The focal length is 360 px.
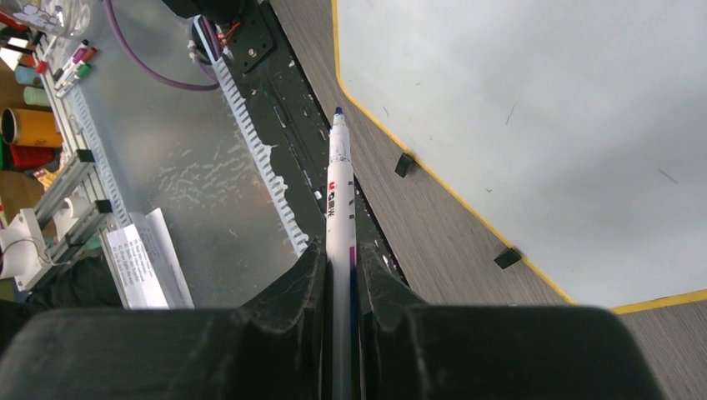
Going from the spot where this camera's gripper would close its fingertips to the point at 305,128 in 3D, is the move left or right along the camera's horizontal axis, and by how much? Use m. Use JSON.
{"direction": "left", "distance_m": 0.055}

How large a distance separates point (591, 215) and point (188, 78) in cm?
58.1

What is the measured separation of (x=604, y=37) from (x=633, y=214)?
13.2 cm

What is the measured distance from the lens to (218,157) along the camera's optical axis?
559 mm

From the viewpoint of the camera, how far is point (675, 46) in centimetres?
17.4

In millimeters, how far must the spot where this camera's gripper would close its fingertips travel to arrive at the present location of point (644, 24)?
185

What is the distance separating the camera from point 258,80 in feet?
1.662

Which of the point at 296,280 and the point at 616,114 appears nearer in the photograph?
the point at 296,280

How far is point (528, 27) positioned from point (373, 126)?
0.762 ft

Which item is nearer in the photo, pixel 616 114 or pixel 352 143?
pixel 616 114

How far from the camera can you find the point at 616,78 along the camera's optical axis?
0.201 meters

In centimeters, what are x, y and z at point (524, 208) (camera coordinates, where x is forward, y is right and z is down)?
(32.5, 15.9, 0.4)

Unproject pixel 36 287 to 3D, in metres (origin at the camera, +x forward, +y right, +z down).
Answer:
(0.869, -0.763, 0.204)

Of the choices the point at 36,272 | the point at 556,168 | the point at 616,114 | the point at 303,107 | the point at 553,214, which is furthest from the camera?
the point at 36,272

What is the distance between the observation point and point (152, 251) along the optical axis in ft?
2.053

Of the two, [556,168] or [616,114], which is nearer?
[616,114]

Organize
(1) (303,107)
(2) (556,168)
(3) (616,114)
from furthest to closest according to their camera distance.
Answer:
(1) (303,107), (2) (556,168), (3) (616,114)

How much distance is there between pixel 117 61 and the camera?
2.198ft

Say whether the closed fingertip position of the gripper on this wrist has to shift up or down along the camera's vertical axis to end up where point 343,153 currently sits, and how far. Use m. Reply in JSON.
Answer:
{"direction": "up", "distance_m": 0.037}

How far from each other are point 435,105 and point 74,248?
2.769 feet

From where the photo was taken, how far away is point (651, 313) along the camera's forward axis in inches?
12.48

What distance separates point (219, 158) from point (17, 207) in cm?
250.1

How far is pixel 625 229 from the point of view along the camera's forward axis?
0.877 feet

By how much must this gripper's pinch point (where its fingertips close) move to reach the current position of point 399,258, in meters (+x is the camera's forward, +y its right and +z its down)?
(0.281, 0.063, 0.047)

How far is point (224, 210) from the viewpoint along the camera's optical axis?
561mm

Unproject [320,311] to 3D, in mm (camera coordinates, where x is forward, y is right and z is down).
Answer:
(96, -8, 28)

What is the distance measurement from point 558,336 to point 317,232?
1.485 ft
